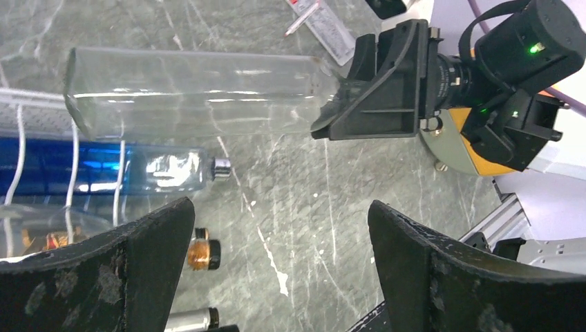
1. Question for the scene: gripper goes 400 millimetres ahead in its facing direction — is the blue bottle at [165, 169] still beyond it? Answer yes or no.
no
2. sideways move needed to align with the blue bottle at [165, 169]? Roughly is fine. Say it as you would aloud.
left: one hundred forty-eight millimetres
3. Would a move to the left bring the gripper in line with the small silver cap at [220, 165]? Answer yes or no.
yes
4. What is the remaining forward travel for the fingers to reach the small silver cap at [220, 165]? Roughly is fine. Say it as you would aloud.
one hundred seventy-one millimetres
